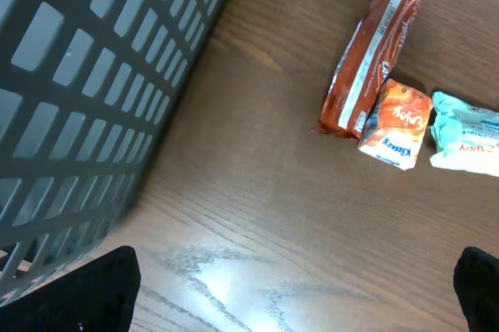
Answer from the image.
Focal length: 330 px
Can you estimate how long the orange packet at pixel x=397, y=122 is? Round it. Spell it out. Three inches
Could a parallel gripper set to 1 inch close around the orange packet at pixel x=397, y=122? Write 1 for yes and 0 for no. 0
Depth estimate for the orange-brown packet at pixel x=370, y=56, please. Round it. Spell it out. Twelve inches
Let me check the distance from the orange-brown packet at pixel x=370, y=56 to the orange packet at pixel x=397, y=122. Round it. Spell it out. Three inches
